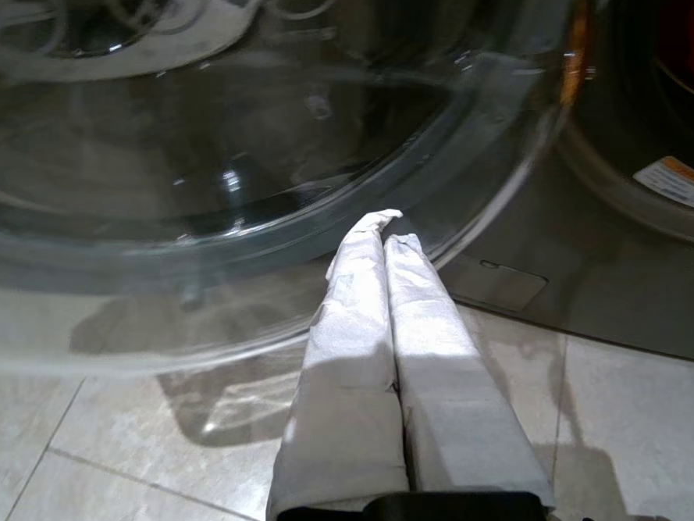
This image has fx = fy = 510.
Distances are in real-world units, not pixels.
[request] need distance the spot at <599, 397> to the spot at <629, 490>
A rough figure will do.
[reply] approximately 13 centimetres
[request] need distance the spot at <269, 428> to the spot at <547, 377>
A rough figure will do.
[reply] approximately 42 centimetres
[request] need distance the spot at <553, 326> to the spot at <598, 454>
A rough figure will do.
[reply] approximately 19 centimetres
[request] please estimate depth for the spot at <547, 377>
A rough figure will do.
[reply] approximately 77 centimetres
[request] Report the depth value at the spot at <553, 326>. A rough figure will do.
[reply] approximately 80 centimetres
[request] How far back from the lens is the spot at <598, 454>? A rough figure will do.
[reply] approximately 72 centimetres
